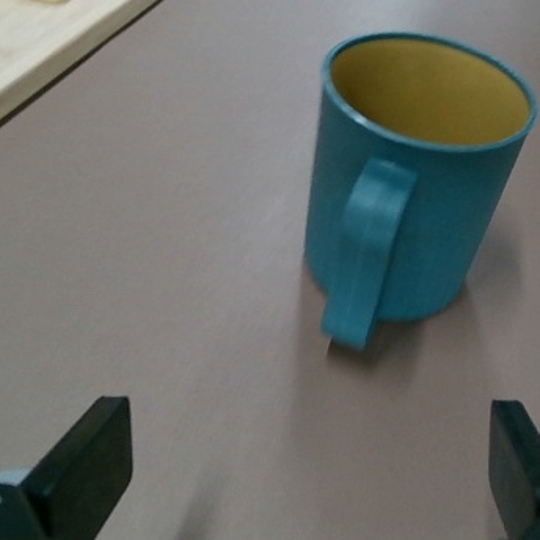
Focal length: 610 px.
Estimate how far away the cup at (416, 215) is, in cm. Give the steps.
True span ≈ 11.8 cm
Edge pixels: (406, 321), (434, 36)
Span in the image = √((434 − 406)² + (321 − 36)²) = 286 px
Depth = focal length × true span ÷ span in the image = 610 × 11.8 ÷ 286 = 25.2 cm
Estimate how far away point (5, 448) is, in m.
0.19
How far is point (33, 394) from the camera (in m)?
0.21
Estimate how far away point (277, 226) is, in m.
0.29
